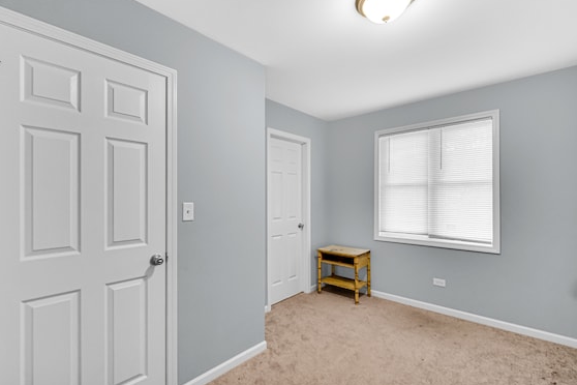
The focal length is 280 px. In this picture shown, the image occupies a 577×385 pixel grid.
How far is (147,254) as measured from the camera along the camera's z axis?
5.46 ft

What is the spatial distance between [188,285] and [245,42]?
5.87ft

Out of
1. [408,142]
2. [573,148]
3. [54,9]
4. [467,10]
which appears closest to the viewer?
[54,9]

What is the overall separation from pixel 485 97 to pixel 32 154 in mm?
3706

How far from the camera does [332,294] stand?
3.79 metres

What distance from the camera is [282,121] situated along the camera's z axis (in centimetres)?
348

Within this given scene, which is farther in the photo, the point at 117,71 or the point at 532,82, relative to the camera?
the point at 532,82

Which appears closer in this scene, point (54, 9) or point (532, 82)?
point (54, 9)

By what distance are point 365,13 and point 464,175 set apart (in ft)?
7.20

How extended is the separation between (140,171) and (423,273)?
10.4ft

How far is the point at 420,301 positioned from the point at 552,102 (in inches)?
92.8

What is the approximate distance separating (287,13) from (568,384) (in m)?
3.15

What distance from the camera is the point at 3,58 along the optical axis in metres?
1.20

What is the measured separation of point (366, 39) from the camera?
6.89 feet

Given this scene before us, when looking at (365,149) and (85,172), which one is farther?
(365,149)

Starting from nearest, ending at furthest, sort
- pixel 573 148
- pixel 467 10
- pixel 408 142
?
pixel 467 10, pixel 573 148, pixel 408 142

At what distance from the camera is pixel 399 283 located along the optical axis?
11.5 feet

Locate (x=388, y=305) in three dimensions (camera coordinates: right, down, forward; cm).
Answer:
(119, 136, 341)

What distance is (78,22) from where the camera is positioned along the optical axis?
1.42 m

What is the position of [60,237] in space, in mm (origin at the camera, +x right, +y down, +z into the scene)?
(-1123, 222, 1347)

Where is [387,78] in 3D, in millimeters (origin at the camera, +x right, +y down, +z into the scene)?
(944, -1098, 2779)

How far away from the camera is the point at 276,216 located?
348cm

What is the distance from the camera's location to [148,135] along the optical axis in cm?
167
